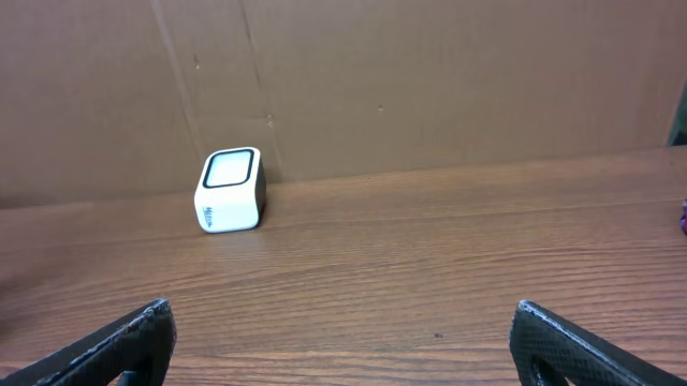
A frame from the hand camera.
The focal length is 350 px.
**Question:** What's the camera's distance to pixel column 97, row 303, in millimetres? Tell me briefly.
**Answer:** The depth of pixel column 97, row 303 is 402 mm.

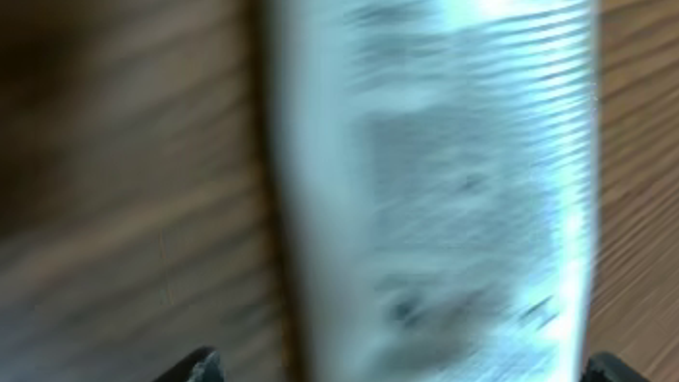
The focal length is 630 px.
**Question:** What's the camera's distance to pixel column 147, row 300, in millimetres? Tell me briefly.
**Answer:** The depth of pixel column 147, row 300 is 129 mm.

